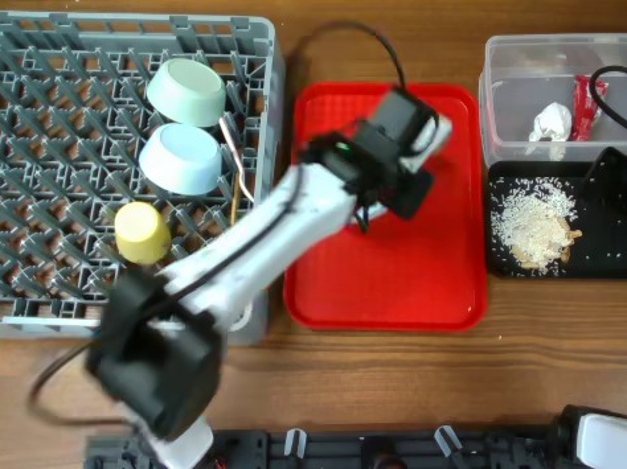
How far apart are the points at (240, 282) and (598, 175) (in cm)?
42.3
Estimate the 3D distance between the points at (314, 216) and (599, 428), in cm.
39.0
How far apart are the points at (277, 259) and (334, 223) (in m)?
0.08
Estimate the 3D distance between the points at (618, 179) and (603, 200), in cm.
2.8
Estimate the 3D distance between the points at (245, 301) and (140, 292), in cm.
7.8
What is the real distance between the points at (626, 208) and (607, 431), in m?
0.23
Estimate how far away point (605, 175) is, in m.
0.67
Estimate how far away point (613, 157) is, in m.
0.67
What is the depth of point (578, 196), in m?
0.67
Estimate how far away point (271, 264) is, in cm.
48.1
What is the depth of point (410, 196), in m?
0.72
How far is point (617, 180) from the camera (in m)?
0.64
